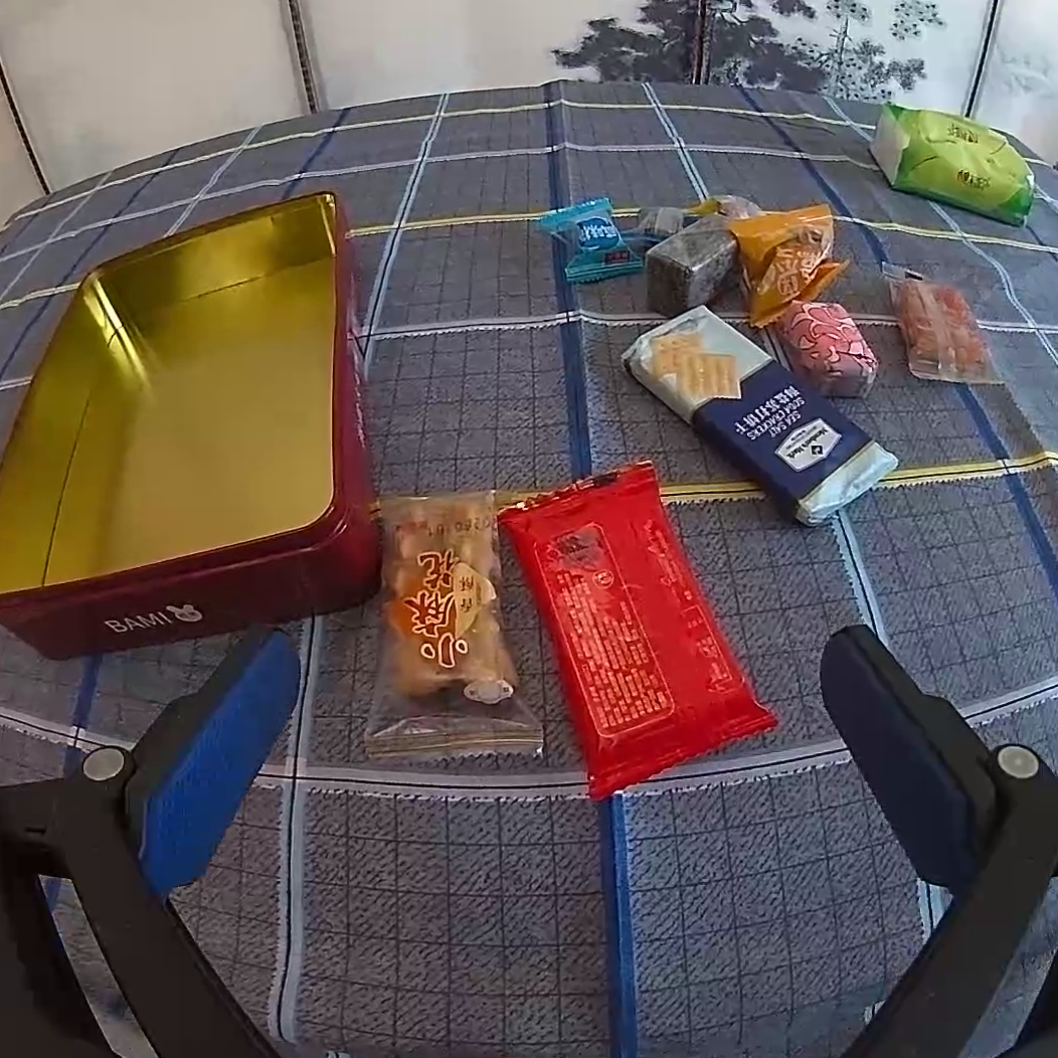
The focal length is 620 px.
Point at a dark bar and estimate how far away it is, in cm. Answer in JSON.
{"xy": [691, 267], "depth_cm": 28.6}
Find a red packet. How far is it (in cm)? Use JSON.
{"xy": [631, 624], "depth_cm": 19.8}
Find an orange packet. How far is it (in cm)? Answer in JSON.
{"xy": [786, 261], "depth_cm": 29.8}
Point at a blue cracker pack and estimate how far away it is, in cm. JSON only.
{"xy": [766, 412], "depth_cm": 25.2}
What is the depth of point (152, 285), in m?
0.322
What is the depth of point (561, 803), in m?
0.172
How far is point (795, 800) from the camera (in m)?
0.168
